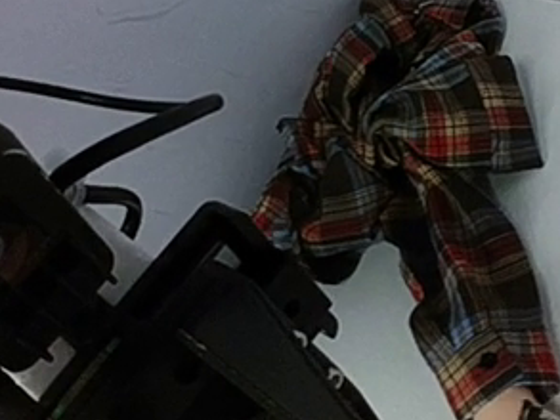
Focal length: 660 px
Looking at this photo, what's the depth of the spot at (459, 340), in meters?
about 0.506 m

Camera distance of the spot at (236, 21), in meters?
about 0.680 m

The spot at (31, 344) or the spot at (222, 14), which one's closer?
the spot at (31, 344)

